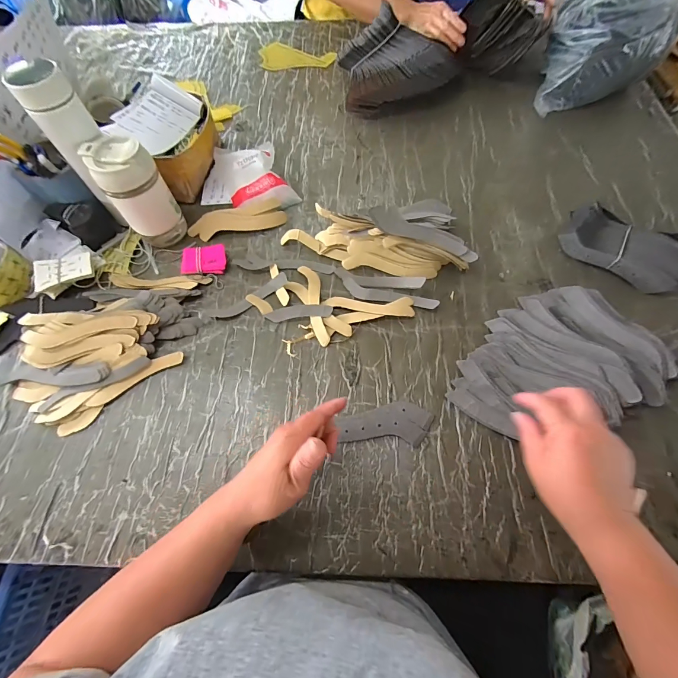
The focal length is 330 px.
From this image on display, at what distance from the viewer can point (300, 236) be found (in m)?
0.560

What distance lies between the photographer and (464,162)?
0.646 m

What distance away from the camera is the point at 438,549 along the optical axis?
36.1 centimetres

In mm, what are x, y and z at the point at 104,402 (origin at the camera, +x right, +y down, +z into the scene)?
(-319, 87, 449)

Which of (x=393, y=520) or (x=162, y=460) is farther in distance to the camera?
(x=162, y=460)

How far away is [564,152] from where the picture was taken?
0.636 metres

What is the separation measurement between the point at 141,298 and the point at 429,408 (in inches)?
17.43

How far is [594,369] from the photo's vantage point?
16.25 inches

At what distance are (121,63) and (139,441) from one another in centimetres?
94.0

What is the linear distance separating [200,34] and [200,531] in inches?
45.44

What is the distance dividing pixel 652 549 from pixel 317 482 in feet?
1.004

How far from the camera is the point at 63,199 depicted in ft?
1.796

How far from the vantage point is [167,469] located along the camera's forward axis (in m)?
0.412

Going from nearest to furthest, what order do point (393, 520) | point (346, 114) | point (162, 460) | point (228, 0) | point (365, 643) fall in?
point (365, 643) → point (393, 520) → point (162, 460) → point (346, 114) → point (228, 0)

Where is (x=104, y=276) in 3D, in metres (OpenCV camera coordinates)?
(-0.388, -0.103, 0.544)

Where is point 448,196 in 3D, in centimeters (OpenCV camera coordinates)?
(20.2, -26.3, 60.8)

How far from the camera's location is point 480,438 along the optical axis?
41.4 cm

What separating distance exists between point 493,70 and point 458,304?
2.013 ft

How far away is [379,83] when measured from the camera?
0.655 metres

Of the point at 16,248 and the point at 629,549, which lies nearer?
the point at 629,549

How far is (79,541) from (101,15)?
1613 mm

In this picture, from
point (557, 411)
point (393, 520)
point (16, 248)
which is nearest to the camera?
point (557, 411)

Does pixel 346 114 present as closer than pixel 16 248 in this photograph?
No
